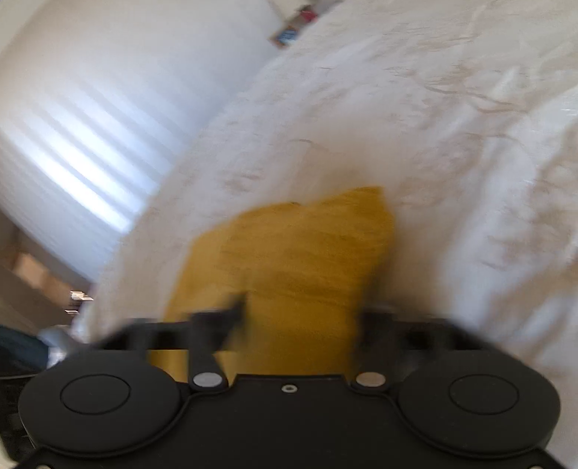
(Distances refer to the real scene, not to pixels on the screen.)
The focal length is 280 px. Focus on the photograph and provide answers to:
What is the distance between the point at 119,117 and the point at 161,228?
107.0 centimetres

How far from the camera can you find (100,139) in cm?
112.5

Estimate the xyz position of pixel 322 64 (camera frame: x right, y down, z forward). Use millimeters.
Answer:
(56, -290, 403)

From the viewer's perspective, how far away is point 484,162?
10.7cm

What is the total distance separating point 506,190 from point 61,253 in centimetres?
206.9

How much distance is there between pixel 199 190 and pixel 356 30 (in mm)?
424

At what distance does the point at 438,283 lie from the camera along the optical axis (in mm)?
98

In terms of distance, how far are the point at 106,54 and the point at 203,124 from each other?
28.63 inches

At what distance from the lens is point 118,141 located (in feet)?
3.834

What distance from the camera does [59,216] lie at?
1.190 metres

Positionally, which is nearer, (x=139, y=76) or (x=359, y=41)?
(x=359, y=41)

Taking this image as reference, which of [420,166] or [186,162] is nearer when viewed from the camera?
[420,166]

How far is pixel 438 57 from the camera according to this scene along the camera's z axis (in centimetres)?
18.2

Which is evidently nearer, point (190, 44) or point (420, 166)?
point (420, 166)

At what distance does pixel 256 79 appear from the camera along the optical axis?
68.3cm

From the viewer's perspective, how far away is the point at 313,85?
13.95 inches

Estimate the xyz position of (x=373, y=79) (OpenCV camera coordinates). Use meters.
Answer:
(0.085, -0.157, 0.239)

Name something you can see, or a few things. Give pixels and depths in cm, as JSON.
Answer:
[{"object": "bed", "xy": [454, 140], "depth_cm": 12.9}]
